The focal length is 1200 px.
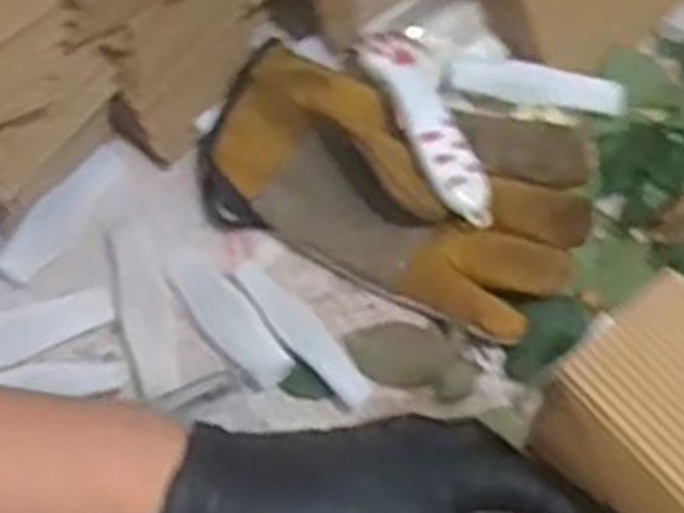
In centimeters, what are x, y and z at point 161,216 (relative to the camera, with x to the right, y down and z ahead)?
(-9.3, -2.1, 61.8)

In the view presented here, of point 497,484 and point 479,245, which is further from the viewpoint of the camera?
point 479,245

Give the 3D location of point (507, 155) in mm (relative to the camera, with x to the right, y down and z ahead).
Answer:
(82, -51, 604)

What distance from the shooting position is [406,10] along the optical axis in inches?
25.91

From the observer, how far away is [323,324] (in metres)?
0.609

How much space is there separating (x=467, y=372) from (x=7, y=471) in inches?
10.39

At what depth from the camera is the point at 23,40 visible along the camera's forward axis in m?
0.513

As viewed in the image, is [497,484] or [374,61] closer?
[497,484]

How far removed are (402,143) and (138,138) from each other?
13.8 centimetres

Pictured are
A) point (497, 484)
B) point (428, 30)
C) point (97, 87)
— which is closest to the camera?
point (497, 484)

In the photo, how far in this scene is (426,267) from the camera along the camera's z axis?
0.602 meters

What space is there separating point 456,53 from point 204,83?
138 millimetres

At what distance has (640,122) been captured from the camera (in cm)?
64.7

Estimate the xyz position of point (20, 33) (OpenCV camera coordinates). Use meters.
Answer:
(-0.141, -0.097, 0.512)

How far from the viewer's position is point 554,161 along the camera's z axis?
0.595 meters

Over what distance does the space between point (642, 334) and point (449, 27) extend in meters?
0.302

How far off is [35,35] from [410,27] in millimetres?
214

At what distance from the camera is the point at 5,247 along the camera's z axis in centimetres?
61.2

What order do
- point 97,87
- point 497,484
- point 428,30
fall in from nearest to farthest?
point 497,484, point 97,87, point 428,30

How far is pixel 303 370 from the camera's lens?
596 millimetres

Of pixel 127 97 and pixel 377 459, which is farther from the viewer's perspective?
pixel 127 97

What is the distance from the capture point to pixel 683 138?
2.116 feet

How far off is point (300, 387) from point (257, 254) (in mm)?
72
